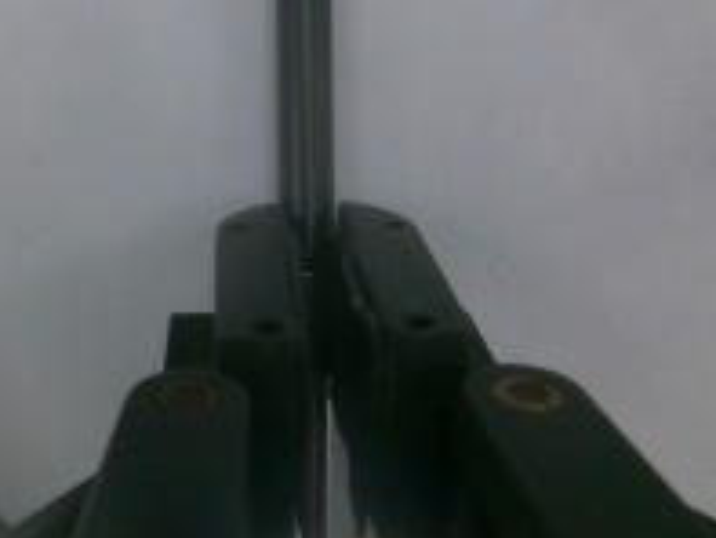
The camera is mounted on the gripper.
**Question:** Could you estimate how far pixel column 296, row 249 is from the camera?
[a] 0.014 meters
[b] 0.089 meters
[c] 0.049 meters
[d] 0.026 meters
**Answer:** [b] 0.089 meters

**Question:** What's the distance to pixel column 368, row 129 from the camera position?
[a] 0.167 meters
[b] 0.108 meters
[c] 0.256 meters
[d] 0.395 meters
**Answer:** [b] 0.108 meters

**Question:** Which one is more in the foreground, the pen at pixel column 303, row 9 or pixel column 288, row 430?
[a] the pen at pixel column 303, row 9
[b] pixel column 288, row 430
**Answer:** [b] pixel column 288, row 430

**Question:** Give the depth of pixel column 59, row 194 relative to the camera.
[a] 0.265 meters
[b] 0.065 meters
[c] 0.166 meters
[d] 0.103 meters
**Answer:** [d] 0.103 meters

